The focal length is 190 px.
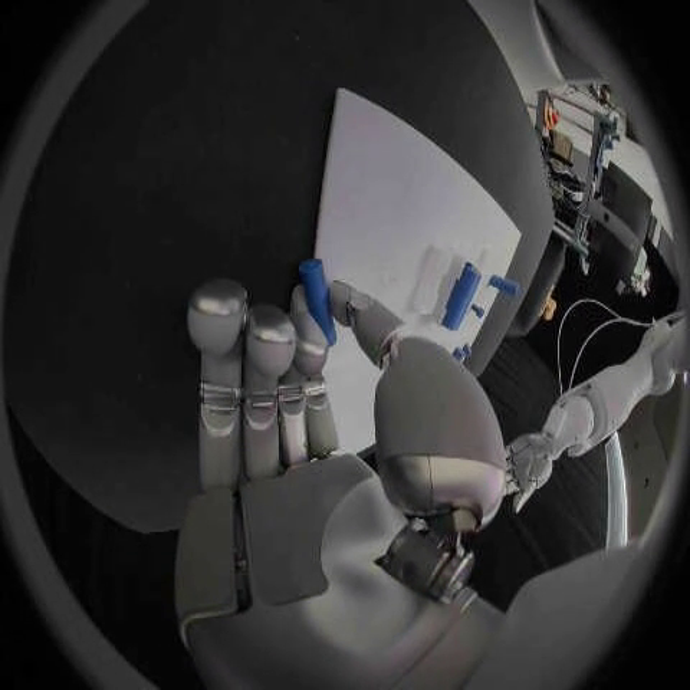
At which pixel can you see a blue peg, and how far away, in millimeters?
(316,298), 114 millimeters

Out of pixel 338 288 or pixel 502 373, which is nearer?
pixel 338 288

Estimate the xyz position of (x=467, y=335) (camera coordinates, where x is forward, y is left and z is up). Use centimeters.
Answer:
(31.1, -23.9, 1.2)

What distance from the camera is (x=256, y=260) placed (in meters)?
0.103

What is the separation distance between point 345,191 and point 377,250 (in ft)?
0.144

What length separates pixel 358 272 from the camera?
0.136 meters

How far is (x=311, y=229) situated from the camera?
4.24 inches

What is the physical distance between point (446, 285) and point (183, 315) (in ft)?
0.790

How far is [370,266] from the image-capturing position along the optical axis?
138 millimetres

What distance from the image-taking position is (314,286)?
4.33 inches

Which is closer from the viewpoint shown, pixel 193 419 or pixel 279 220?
pixel 279 220

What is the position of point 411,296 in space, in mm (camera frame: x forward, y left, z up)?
(178, -71, 37)

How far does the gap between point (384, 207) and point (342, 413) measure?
18.6 centimetres

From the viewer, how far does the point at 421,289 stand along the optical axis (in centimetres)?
17.7

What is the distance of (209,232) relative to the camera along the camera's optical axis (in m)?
0.081

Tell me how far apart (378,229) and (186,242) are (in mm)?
120

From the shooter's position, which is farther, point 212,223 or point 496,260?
point 496,260

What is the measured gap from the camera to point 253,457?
0.264 ft
